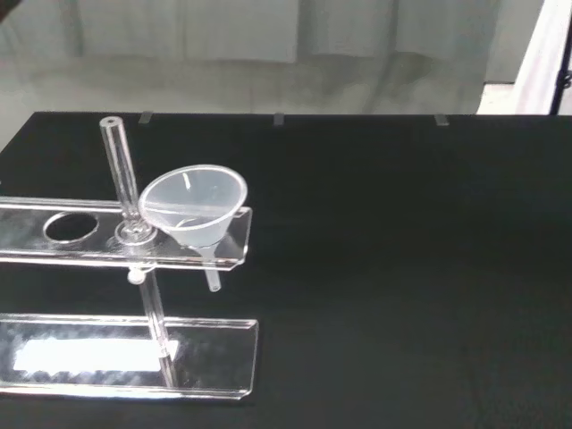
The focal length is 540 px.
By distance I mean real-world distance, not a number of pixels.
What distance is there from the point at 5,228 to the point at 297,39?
887 millimetres

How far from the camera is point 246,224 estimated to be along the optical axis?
489 millimetres

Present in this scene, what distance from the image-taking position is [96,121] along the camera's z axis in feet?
3.31

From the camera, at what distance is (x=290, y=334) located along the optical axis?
61.5 cm

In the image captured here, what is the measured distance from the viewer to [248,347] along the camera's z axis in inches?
23.58

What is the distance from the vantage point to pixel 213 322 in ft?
2.06

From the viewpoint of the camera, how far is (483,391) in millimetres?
559

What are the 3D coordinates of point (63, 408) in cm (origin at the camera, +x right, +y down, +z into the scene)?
(-22.3, 19.1, 54.5)

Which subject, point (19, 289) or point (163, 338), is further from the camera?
point (19, 289)

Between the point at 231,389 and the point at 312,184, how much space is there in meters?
0.38

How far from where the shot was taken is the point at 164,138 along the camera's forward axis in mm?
961

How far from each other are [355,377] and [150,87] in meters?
0.97

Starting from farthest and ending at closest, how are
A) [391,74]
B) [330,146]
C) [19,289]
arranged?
[391,74]
[330,146]
[19,289]

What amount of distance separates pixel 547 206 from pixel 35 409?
71.0 centimetres

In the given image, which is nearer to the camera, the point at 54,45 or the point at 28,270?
the point at 28,270

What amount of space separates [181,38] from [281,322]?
811mm

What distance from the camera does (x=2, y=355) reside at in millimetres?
593

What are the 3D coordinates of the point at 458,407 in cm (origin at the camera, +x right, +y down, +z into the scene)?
(16.8, 19.1, 54.5)

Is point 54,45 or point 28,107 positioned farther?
point 28,107

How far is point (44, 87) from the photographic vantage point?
1305mm

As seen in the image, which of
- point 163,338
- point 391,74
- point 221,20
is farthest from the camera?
point 391,74

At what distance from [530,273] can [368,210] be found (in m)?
0.23

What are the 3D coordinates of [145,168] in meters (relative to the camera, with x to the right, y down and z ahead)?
(-0.231, -0.076, 0.885)
